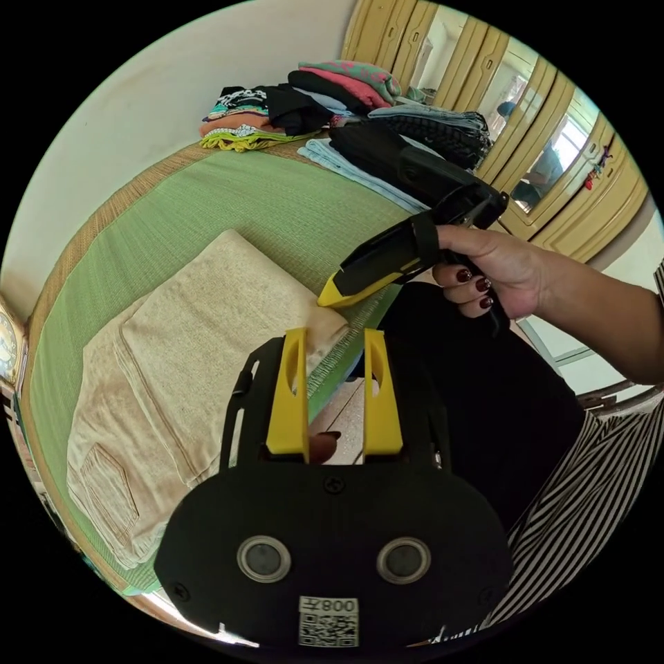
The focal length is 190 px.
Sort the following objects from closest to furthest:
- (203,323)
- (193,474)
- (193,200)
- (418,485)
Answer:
(418,485) → (193,474) → (203,323) → (193,200)

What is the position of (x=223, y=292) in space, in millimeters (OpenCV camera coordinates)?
(-205, -83, 311)

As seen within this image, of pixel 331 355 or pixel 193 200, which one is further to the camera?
pixel 193 200

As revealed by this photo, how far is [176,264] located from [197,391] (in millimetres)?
322

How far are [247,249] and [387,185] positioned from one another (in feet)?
1.518

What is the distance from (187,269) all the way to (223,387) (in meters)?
0.260

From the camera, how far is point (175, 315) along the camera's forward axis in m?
0.285

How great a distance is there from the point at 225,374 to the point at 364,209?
1.730ft

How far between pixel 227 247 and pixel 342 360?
12.74 inches

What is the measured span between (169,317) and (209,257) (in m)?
0.146

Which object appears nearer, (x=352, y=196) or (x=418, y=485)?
(x=418, y=485)

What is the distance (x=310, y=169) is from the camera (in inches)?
20.83

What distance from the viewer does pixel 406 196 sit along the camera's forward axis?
46.2 centimetres

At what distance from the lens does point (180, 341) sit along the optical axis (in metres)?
0.276

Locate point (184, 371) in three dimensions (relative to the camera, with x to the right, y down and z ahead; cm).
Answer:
(-25.6, 5.4, 26.5)

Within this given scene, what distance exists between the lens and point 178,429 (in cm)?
23.2

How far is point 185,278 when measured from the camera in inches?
12.17

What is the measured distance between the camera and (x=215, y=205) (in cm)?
42.3

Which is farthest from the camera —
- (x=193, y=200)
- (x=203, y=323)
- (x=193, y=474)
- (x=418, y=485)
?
(x=193, y=200)

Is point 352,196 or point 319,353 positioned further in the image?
point 352,196

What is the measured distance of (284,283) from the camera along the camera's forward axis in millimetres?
319

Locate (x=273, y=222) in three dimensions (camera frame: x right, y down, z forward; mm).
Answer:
(-156, -289, 418)

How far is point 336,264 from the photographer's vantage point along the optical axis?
392mm
